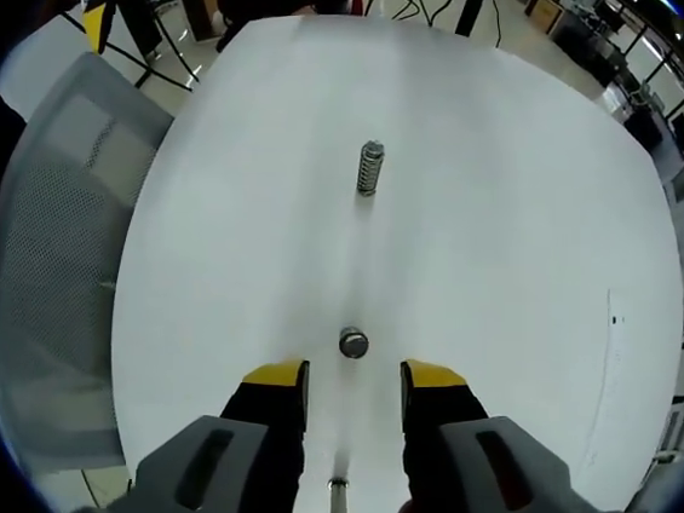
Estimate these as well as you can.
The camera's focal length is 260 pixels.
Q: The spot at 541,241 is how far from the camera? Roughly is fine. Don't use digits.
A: twenty centimetres
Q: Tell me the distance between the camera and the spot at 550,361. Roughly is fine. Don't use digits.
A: seventeen centimetres
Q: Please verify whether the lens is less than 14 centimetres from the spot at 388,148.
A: no
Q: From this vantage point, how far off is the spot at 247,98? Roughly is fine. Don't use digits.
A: twenty-four centimetres
